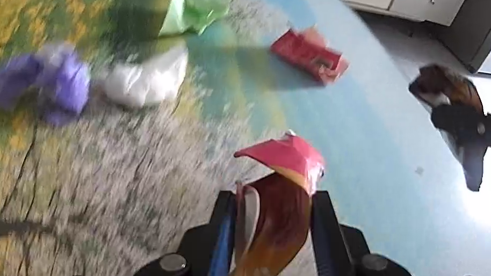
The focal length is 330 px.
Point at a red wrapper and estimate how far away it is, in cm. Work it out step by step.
Location: (304, 48)
Edges: (285, 32), (335, 80)
Apparent span = sqrt((335 - 285)^2 + (80 - 32)^2) = 69 px
Physical span ≈ 7.3 cm
Distance from the camera = focal length * physical span / apparent span = 330 * 7.3 / 69 = 34.9 cm
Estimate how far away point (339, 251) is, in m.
0.084
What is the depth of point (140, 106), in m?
0.245
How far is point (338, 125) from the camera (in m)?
0.296
